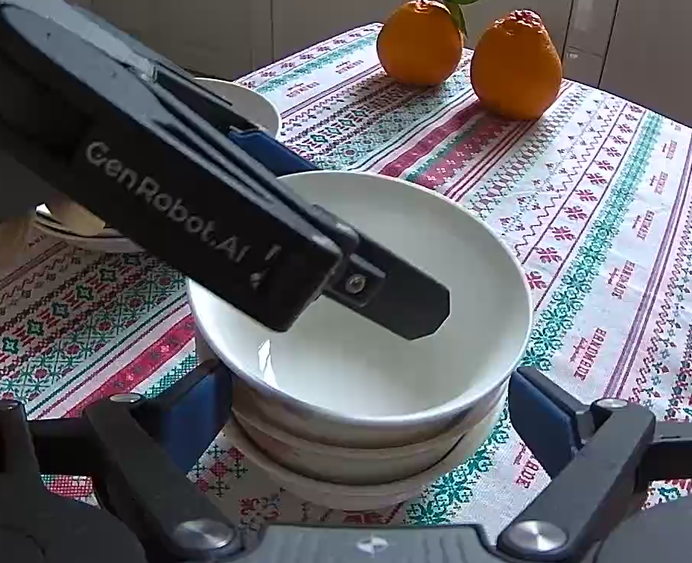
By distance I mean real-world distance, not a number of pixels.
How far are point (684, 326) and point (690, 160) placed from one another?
0.743 feet

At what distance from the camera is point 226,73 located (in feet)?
5.087

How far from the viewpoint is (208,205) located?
0.301 ft

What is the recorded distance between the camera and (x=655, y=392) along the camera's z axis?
25.6cm

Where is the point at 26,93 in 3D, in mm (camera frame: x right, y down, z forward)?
(-55, -31, 81)

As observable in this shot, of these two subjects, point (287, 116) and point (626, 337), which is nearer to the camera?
point (626, 337)

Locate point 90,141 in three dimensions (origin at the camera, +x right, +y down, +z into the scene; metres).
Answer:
(-0.042, -0.022, 0.084)

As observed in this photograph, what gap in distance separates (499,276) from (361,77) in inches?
15.45

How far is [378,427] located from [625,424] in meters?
0.057

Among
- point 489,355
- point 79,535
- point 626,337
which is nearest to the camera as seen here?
point 79,535

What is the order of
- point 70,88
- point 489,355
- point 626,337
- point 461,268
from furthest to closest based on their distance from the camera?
1. point 626,337
2. point 461,268
3. point 489,355
4. point 70,88

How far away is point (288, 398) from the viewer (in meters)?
0.128

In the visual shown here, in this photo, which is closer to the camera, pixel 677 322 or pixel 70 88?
pixel 70 88

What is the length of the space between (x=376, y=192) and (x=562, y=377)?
0.471 feet

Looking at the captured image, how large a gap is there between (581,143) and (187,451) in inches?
16.90

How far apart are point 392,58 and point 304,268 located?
43.5 cm

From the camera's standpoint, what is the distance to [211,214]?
93 millimetres

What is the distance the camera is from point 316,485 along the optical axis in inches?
6.13

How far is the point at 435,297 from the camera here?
0.145 meters

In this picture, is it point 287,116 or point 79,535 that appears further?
point 287,116

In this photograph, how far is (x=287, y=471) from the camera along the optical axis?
0.156 m

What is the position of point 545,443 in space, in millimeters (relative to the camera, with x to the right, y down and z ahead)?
(43, 35, 114)

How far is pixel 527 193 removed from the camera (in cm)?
38.2
